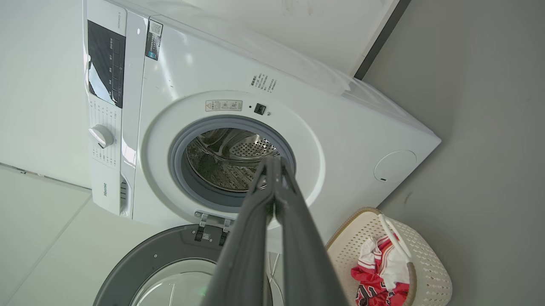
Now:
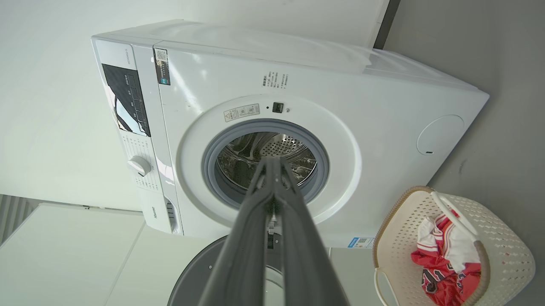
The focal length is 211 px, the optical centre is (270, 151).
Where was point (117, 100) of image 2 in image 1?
[91, 62]
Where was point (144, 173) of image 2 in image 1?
[104, 145]
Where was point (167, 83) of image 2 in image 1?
[155, 58]
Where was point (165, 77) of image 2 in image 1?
[154, 52]
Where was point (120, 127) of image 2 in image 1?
[90, 91]
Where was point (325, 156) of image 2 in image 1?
[293, 165]
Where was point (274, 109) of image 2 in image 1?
[256, 110]
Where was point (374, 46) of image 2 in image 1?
[355, 76]
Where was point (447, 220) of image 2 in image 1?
[388, 242]
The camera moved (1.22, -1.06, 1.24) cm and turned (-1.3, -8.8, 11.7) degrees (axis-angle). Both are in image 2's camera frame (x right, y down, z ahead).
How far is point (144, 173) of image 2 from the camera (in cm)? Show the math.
Same point in image 1: (104, 145)
Lens distortion: small
Without the rotation = (104, 145) rotated by (1.3, 8.8, -11.7) degrees = (153, 168)
Shift in x = 153 − 144 = 9 px, too small to triangulate
Depth by eye ≈ 54.4 cm
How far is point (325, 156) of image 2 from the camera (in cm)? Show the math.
Same point in image 1: (293, 165)
Lens distortion: small
Without the rotation = (293, 165) rotated by (1.3, 8.8, -11.7) degrees = (328, 152)
Shift in y = 152 − 156 = -4 px, too small to triangulate
Depth by eye ≈ 54.2 cm
